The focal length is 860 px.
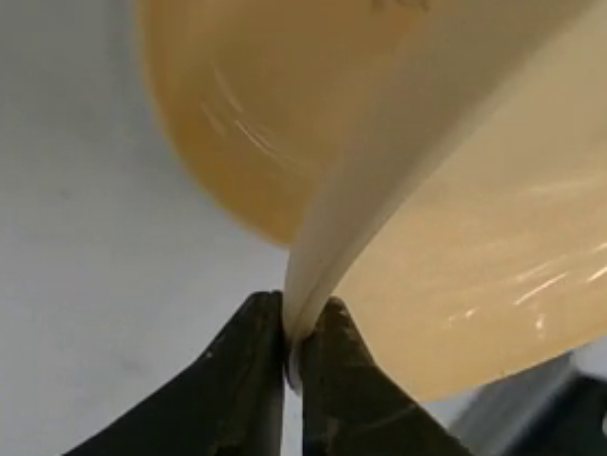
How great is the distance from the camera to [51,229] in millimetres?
284

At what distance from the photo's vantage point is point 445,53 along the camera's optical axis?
0.320 feet

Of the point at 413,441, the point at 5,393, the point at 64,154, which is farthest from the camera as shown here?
the point at 5,393

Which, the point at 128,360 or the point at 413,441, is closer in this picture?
the point at 413,441

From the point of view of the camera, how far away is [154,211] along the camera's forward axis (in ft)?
0.95

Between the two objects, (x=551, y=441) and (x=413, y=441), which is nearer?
(x=413, y=441)

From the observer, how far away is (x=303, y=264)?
0.12 metres

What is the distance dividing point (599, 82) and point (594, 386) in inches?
12.35

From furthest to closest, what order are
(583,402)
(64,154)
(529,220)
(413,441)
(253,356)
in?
(583,402) > (64,154) > (529,220) > (253,356) > (413,441)

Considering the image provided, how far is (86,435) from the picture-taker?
0.35 m

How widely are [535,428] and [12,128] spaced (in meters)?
0.30

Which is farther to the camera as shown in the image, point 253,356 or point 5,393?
point 5,393

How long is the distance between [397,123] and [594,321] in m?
0.13

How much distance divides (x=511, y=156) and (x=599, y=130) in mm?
18

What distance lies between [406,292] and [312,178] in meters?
0.11

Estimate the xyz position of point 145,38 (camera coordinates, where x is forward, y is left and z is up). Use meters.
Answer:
(0.239, 0.044, 0.053)

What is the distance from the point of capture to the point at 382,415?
0.295ft

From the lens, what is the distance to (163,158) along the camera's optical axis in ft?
0.91

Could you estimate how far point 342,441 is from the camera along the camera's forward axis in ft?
0.27

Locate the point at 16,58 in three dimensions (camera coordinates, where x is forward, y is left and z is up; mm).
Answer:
(246, 82, 49)

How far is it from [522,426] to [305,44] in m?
0.26

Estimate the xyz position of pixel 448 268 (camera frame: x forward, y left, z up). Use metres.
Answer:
(0.175, -0.030, -0.008)

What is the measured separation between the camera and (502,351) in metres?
0.20
